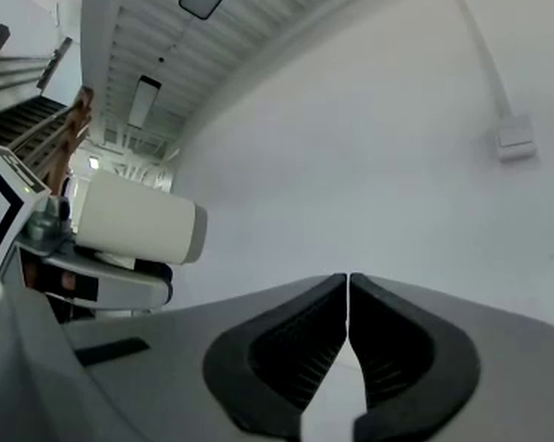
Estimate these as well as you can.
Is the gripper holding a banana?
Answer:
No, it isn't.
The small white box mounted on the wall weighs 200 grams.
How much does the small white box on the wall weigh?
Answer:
200 grams
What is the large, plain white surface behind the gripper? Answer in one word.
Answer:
Wall
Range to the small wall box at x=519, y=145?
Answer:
Roughly 0.235 m from the viewpoint.
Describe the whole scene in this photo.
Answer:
A black two-fingered gripper is in the foreground, facing a large, plain white wall with a small box mounted on it. On the left are a white rounded object, some equipment and brown wooden-looking pieces. A ribbed white ceiling with light fixtures stretches into the background.
